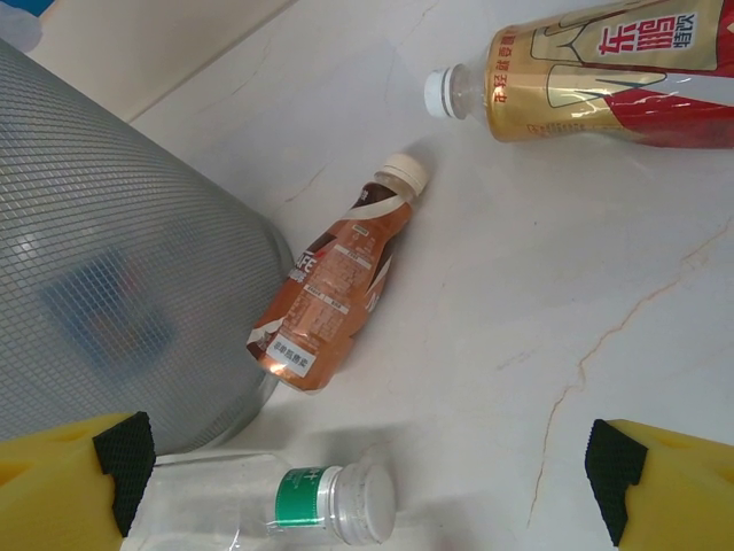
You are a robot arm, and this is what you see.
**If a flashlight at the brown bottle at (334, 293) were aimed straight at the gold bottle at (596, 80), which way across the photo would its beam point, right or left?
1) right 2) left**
1)

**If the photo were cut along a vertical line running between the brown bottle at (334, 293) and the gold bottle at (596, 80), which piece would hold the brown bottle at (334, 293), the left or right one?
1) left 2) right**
1)

